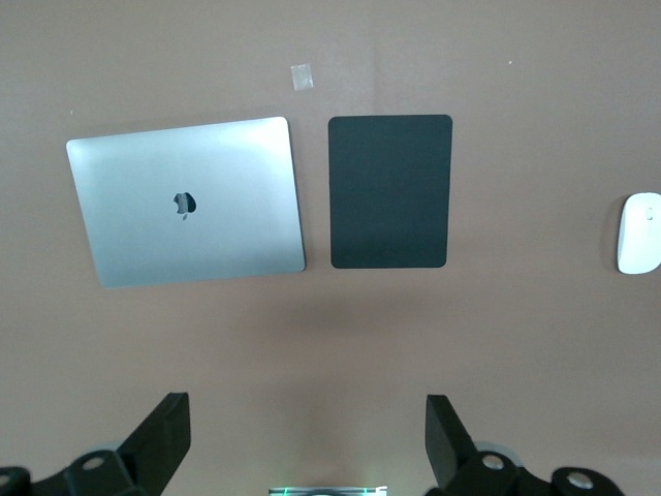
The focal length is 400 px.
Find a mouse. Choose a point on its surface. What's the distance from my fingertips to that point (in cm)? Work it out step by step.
Where the fingertips would meet: at (308, 403), depth ~ 16.4 cm
Mouse: at (638, 233), depth ~ 53.5 cm
Forward = object depth - fingertip depth = 53.5 - 16.4 = 37.1 cm
Right of the fingertips ~ 42.2 cm
Down from the fingertips ~ -8.9 cm
Distance = sqrt(forward**2 + right**2 + down**2) = sqrt(37.1**2 + 42.2**2 + (-8.9)**2) = 56.9 cm
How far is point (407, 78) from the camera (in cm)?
51.2
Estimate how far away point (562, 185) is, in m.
0.538
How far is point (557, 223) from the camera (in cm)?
55.1
